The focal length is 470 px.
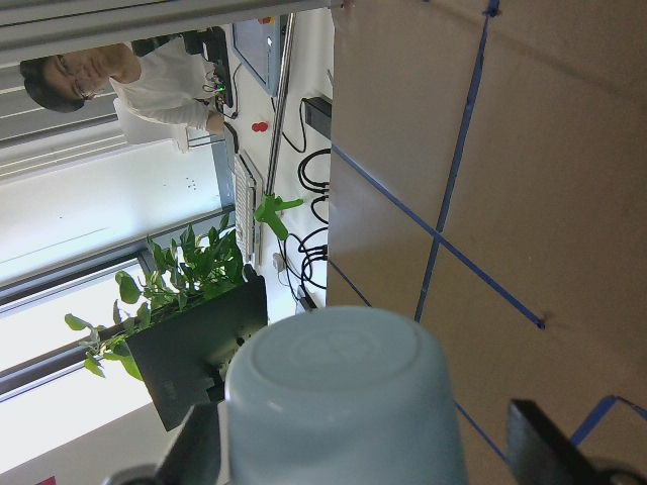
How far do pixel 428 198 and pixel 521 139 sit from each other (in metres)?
0.157

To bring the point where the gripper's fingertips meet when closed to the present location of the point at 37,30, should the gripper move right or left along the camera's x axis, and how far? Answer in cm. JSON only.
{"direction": "left", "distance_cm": 26.1}

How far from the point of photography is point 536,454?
0.405ft

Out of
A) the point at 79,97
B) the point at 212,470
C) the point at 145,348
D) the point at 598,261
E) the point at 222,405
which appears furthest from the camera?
the point at 79,97

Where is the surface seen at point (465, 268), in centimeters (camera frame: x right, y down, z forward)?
(16.2, 3.0, 54.6)

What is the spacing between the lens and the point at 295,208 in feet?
3.687

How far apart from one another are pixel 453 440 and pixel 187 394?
46.61 inches

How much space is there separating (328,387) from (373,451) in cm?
1.8

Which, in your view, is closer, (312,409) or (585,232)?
(312,409)

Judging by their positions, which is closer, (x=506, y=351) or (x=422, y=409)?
(x=422, y=409)

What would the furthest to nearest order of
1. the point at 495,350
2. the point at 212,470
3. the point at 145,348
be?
the point at 145,348
the point at 495,350
the point at 212,470

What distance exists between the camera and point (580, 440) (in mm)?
484

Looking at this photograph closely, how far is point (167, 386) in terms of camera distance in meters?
1.125

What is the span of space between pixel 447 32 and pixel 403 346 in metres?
0.405

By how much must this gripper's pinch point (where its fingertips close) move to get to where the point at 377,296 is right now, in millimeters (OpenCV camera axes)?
(72, 30, 599)

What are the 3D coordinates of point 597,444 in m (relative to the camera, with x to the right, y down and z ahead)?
(0.271, 0.201, 0.466)

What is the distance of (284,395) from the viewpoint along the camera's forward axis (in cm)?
11.2

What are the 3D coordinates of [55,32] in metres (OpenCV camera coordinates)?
(-0.239, -0.185, 0.412)

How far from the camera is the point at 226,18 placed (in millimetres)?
483

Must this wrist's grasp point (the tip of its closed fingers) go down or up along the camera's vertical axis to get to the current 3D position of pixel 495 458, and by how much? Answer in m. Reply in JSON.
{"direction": "down", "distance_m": 0.233}

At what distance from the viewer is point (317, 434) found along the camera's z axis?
0.107 metres

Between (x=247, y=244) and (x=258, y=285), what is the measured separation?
1.431 ft

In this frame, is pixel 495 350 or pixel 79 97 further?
pixel 79 97

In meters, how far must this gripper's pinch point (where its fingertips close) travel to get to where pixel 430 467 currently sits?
0.050

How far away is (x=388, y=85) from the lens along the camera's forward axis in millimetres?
547

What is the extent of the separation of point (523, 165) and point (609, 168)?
3.06 inches

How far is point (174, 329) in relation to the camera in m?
1.003
